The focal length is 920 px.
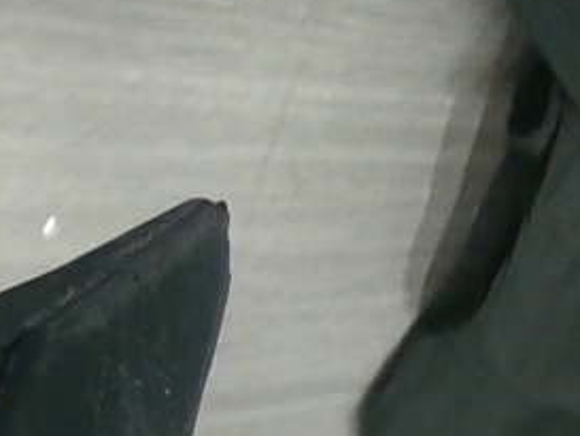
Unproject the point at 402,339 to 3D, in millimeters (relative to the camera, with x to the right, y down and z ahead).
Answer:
(38, 40, 311)

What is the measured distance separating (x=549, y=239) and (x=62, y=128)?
14.3cm

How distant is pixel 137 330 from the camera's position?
119mm

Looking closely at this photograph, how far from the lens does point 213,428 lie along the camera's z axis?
0.30 m

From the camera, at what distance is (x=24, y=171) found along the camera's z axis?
0.24 metres

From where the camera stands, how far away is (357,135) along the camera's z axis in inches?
10.53

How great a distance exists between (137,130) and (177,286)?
0.384 feet

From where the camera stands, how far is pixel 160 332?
4.95 inches

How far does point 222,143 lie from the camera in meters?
0.25

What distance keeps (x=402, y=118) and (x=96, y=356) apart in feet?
0.58

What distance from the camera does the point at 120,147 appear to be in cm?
24.3

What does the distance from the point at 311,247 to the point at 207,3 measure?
8.2 centimetres

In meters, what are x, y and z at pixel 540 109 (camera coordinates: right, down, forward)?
(0.072, -0.031, 0.258)

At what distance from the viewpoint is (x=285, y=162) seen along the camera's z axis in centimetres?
26.3

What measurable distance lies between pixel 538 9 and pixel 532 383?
139mm

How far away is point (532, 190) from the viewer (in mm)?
267

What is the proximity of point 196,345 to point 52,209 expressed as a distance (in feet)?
0.38

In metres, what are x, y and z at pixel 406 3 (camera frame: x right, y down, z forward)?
(0.032, -0.060, 0.253)
